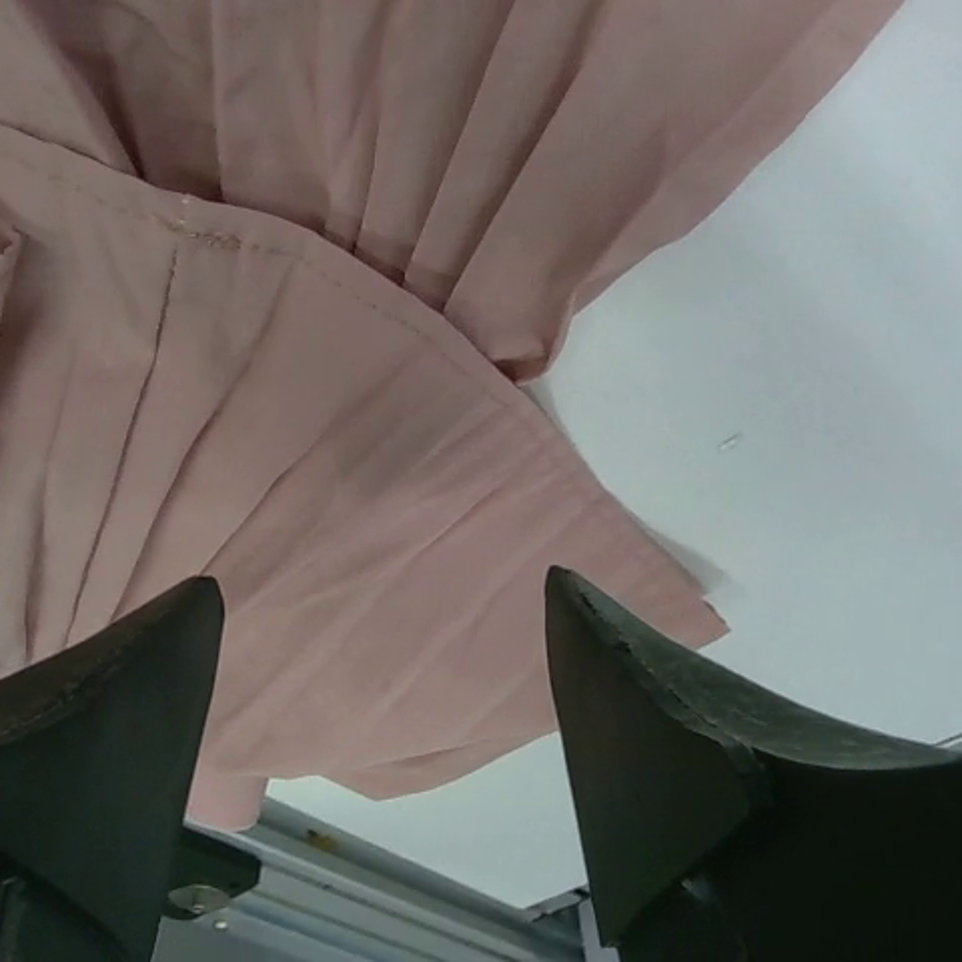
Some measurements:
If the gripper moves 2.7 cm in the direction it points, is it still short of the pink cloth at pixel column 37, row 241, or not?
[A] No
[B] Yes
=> [B] Yes
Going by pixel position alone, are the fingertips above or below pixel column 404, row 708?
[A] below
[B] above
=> [B] above
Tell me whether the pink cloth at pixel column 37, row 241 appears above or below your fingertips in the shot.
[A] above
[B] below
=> [A] above
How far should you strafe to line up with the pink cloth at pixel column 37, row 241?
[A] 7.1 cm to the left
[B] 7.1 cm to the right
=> [A] 7.1 cm to the left
